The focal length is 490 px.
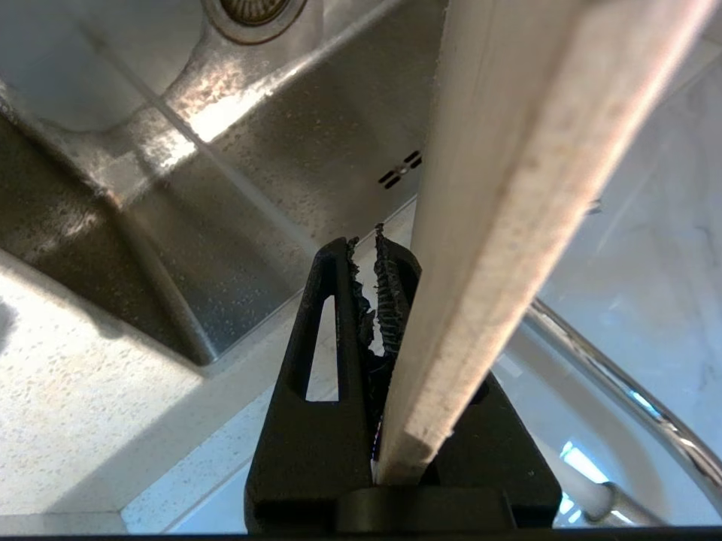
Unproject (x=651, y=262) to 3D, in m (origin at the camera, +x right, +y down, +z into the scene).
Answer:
(0.288, -0.008, 0.506)

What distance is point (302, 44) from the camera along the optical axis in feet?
1.644

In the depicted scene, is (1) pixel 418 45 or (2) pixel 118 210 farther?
(1) pixel 418 45

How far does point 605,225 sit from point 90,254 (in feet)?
1.591

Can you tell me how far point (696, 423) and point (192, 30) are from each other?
0.559 m

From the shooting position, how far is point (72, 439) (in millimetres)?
312

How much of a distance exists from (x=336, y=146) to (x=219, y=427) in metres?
0.299

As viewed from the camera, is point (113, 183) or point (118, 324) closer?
point (118, 324)

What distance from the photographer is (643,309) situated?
0.487 metres

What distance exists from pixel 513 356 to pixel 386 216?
0.179 m

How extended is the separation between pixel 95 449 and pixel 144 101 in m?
0.300

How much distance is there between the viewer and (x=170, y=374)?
1.129ft

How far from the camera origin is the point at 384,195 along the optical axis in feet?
1.507

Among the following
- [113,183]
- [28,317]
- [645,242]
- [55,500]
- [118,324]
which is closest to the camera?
[28,317]

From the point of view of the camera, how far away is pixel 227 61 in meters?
0.459

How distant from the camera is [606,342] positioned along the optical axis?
476 mm

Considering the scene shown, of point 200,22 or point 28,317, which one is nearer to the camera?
point 28,317

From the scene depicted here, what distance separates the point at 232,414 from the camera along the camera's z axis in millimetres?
464

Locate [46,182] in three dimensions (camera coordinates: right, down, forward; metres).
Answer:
(-0.232, -0.065, 0.337)

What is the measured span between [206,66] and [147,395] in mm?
304

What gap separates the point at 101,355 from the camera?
10.89 inches

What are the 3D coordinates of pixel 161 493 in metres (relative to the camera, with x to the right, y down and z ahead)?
(-0.192, 0.214, 0.447)

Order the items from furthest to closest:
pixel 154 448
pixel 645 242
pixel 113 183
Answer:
pixel 645 242 > pixel 113 183 > pixel 154 448
